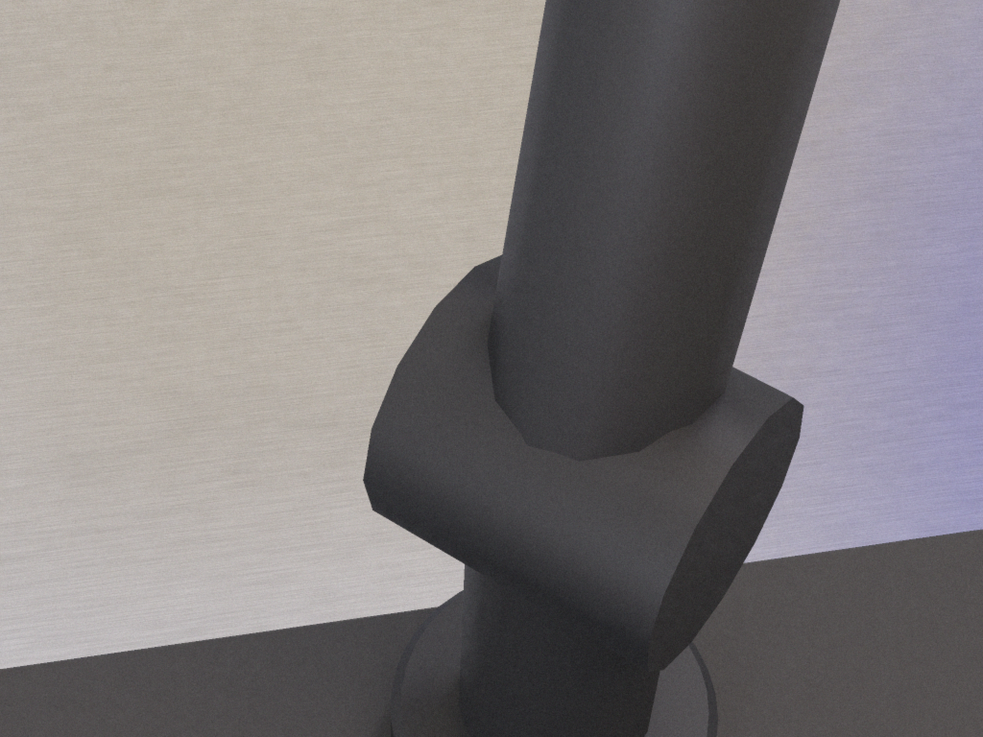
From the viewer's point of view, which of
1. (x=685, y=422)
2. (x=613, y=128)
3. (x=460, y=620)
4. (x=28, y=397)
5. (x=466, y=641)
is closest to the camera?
(x=613, y=128)

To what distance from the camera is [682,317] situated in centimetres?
47.1

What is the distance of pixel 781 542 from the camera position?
5.363ft

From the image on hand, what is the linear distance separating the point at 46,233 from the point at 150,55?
0.30 meters

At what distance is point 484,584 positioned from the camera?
22.47 inches

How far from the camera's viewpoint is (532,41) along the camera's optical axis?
209.3cm

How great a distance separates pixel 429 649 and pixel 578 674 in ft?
0.35

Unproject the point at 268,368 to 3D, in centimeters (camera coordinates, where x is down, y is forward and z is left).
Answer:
(0.0, 174.9, 22.0)

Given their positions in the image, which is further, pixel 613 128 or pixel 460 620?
pixel 460 620

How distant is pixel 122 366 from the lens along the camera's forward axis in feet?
5.72

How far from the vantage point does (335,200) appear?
6.257ft

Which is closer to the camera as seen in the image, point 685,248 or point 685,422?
point 685,248

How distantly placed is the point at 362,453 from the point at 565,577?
117.9cm

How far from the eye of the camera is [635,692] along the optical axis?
1.994 ft

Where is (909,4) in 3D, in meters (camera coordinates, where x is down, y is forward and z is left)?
(-0.444, 2.165, -0.510)

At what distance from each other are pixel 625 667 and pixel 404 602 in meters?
1.00

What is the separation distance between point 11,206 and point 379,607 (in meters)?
0.64

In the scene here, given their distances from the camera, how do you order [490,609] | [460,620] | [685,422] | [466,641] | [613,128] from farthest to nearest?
1. [460,620]
2. [466,641]
3. [490,609]
4. [685,422]
5. [613,128]

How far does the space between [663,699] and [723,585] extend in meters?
0.12

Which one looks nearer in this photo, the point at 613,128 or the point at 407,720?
the point at 613,128

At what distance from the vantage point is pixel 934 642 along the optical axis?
0.73 metres

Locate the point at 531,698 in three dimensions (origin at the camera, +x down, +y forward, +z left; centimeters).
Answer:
(11.1, 59.9, -1.3)

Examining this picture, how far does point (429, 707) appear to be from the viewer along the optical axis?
2.168 ft
